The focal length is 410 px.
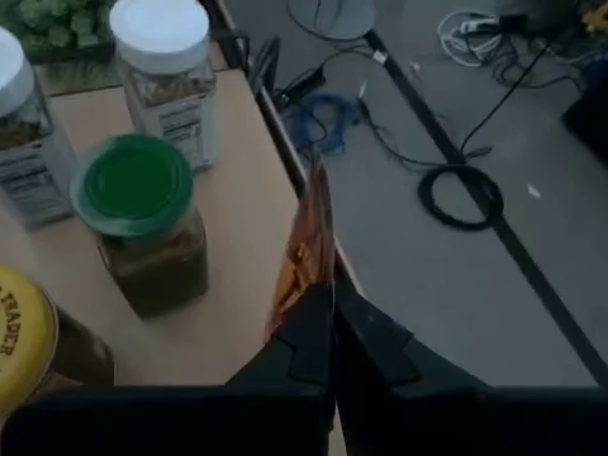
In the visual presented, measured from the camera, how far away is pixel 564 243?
1433 mm

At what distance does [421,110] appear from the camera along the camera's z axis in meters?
1.591

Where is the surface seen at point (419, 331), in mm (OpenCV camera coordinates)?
(335, 300, 1203)

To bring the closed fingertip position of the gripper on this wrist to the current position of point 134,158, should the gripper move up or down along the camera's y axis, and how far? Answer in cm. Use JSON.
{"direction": "up", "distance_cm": 4.6}

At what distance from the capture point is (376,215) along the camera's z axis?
1348mm

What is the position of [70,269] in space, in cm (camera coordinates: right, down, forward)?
(-13.7, 2.4, 23.5)

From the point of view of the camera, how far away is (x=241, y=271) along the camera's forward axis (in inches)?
10.00

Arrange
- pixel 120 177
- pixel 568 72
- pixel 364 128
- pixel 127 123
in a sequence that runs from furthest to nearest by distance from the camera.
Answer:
pixel 568 72 > pixel 364 128 > pixel 127 123 > pixel 120 177

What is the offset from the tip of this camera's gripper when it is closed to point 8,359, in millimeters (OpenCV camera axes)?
(-93, 19, 6)

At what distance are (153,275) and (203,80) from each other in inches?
4.17

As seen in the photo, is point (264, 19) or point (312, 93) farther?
point (264, 19)

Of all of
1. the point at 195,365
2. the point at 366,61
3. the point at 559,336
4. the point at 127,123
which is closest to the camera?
the point at 195,365

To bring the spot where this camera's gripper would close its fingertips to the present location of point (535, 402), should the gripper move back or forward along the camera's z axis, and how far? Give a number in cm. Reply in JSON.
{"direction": "back", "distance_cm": 7.4}

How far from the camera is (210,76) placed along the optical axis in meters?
0.218

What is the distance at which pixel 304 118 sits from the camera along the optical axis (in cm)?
148.3

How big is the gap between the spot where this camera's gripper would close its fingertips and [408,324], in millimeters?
1167

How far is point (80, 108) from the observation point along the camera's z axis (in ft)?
0.944

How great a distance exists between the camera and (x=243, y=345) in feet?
0.768

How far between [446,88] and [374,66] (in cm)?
30.6

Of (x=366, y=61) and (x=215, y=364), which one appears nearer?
(x=215, y=364)

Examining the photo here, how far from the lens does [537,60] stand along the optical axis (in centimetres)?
189.9

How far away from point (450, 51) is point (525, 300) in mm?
1116

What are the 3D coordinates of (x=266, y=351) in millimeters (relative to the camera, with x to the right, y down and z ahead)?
(-6, 20, 68)

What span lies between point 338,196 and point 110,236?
1229mm

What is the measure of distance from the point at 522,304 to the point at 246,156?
4.160ft

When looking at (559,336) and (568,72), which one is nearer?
(559,336)

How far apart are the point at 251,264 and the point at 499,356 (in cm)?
118.1
